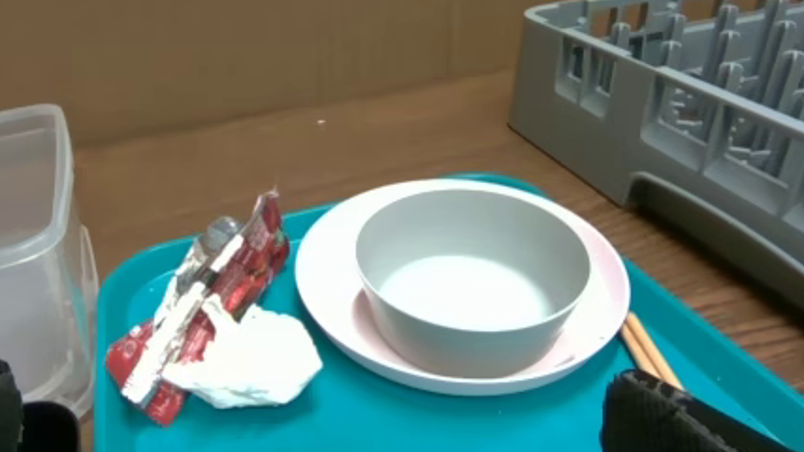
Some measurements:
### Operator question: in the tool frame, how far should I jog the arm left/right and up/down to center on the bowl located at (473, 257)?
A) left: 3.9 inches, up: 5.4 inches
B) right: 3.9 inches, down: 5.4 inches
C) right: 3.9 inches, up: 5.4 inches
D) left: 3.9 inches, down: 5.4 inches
B) right: 3.9 inches, down: 5.4 inches

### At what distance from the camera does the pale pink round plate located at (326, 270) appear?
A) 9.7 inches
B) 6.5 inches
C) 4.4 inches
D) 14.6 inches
D) 14.6 inches

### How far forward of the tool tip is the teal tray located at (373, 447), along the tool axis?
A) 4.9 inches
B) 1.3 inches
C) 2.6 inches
A) 4.9 inches

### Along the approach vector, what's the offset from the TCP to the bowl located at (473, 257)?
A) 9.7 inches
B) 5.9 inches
A) 9.7 inches

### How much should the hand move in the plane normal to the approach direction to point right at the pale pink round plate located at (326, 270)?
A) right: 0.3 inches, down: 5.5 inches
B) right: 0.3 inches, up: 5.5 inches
A) right: 0.3 inches, down: 5.5 inches

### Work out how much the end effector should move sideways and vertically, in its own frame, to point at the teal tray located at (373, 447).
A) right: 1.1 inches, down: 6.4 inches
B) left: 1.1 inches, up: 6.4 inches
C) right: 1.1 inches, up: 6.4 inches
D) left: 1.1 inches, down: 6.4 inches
A) right: 1.1 inches, down: 6.4 inches

